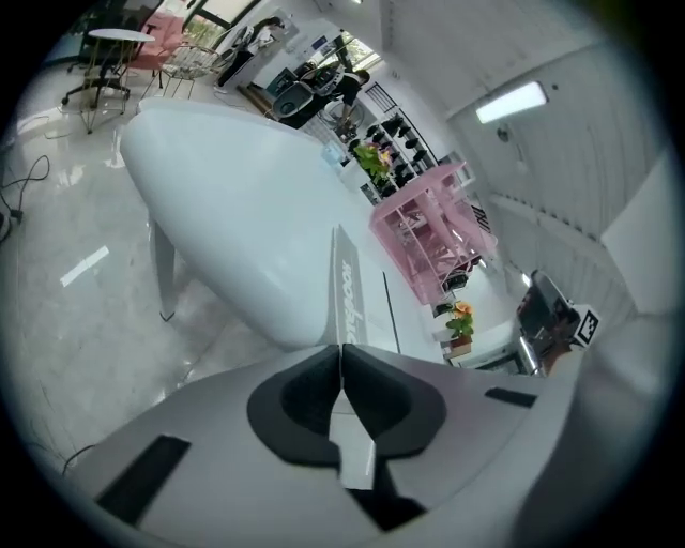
measured distance point [485, 200] to point [462, 345] (m): 3.90
camera depth of point [483, 339] (m): 3.77
point [485, 200]/point [335, 201] closer to camera: point [335, 201]
camera-to-point [462, 345] distance (m): 3.78
point [206, 240] distance from lens (m): 0.09
